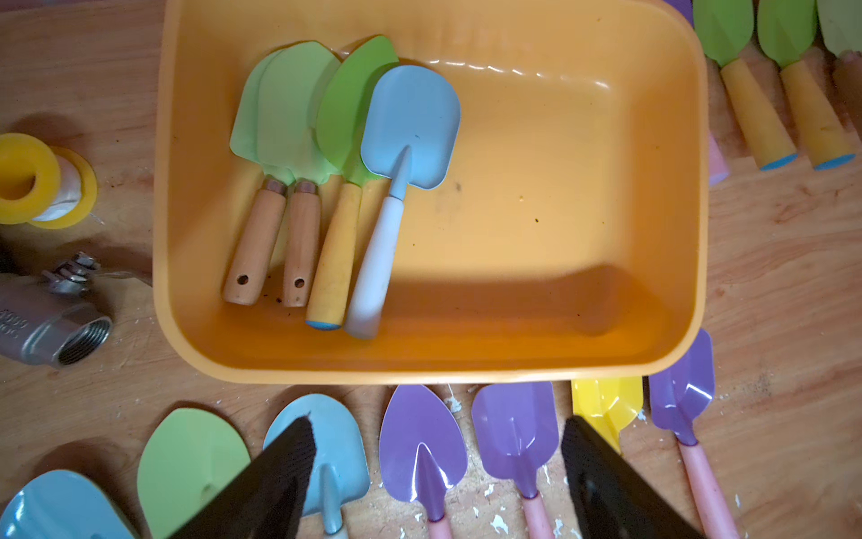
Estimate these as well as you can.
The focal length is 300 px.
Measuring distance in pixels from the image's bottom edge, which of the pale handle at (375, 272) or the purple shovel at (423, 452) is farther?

the pale handle

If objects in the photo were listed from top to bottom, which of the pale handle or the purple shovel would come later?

the purple shovel

